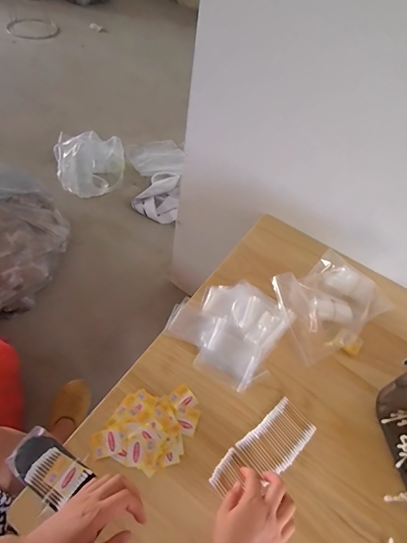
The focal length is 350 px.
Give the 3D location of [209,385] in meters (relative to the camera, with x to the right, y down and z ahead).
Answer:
(0.010, 0.201, 0.625)

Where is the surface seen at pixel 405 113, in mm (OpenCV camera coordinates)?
(414, -325, 724)

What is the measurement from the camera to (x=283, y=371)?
0.652 metres

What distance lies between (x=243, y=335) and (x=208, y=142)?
50.4cm

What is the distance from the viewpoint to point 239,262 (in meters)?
0.798

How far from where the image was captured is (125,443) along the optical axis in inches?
21.76

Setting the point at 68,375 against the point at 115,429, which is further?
the point at 68,375

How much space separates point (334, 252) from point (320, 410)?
368mm

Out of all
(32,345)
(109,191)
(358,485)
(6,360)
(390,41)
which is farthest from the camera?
(109,191)

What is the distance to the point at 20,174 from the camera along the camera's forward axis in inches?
51.93

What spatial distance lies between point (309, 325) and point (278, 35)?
2.050 feet

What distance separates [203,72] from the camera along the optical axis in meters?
0.795

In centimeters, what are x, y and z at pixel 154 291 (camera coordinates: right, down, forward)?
(-18.9, 7.8, 134.9)

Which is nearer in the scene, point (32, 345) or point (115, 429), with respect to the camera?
point (115, 429)

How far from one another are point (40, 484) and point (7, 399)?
50.5 centimetres

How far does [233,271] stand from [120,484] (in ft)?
1.521

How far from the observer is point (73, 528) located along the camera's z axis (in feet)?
1.304

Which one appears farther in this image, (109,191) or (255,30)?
(109,191)

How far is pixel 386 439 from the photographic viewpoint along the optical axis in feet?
1.948

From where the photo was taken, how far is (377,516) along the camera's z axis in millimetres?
539

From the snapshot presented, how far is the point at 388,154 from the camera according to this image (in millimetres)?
749

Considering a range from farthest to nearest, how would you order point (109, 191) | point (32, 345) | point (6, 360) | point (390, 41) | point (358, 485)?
point (109, 191) > point (32, 345) > point (6, 360) > point (390, 41) > point (358, 485)

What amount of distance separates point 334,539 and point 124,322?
959mm
